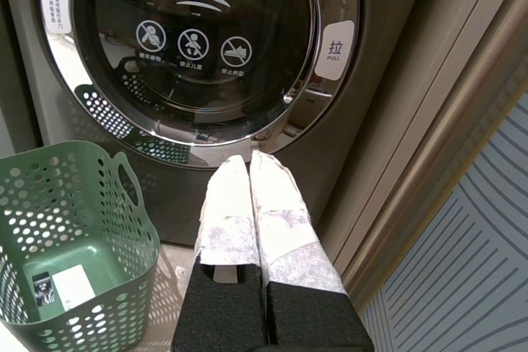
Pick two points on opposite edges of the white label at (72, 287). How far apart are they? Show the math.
True span ~ 7.2 cm
Opposite edges: (58, 293), (88, 281)
Span in the image = sqrt((88 - 58)**2 + (293 - 281)**2) = 32 px
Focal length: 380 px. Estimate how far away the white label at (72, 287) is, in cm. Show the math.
Depth = focal length * true span / span in the image = 380 * 7.2 / 32 = 85.5 cm
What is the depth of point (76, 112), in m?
0.772
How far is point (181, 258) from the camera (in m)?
0.991
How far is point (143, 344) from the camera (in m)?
0.797
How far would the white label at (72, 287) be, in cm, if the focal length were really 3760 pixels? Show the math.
Depth = focal length * true span / span in the image = 3760 * 7.2 / 32 = 846.0 cm
